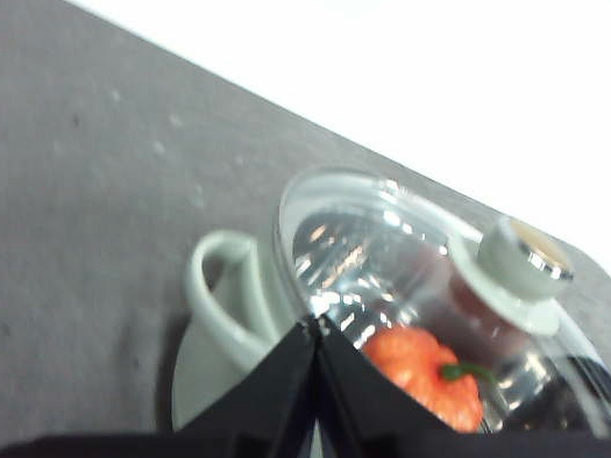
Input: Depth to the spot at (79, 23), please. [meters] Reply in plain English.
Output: The depth is 0.662 m.
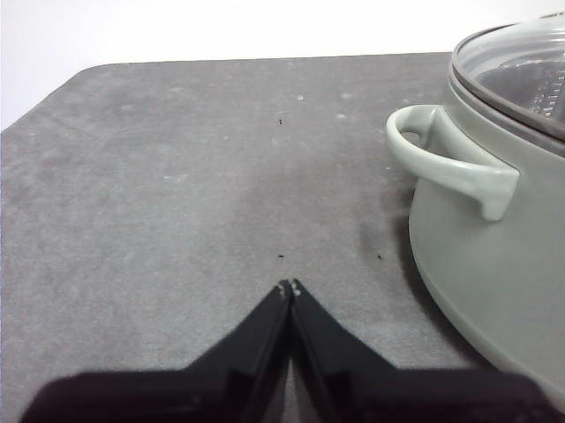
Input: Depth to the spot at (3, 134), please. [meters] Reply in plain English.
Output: The depth is 0.501 m.
